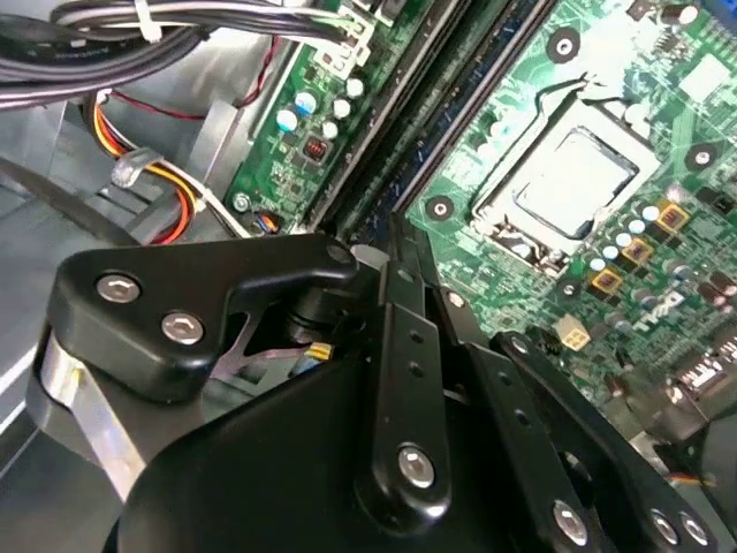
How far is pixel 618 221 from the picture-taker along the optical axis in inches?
7.62

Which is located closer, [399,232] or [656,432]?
[399,232]

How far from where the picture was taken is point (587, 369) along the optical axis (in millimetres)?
240

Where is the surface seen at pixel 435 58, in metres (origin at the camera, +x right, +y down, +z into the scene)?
(0.025, -0.078, 0.165)

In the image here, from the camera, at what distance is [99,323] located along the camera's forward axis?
0.068m

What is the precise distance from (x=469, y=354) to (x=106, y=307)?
0.234 feet

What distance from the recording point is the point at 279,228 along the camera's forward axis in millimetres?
203

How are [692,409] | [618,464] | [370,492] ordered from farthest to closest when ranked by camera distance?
1. [692,409]
2. [618,464]
3. [370,492]

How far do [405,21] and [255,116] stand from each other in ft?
0.230

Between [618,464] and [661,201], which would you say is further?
[661,201]

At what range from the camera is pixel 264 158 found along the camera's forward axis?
188mm

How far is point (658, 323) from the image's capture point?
0.224m

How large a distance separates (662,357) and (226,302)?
23.8cm

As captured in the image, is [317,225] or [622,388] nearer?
[317,225]

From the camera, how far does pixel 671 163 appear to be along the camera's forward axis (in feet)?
0.602

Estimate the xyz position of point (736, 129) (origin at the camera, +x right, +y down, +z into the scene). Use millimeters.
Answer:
(144, -56, 176)

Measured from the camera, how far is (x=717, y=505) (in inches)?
6.81

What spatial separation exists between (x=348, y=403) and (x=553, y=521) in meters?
0.036

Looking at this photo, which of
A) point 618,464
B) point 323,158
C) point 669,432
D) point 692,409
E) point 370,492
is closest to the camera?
point 370,492

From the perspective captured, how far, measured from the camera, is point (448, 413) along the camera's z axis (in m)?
0.090

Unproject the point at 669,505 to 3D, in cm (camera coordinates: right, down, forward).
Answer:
(5.8, 4.4, 8.6)

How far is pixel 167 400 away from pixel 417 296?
0.213 feet

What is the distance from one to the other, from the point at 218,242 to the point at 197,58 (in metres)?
0.122
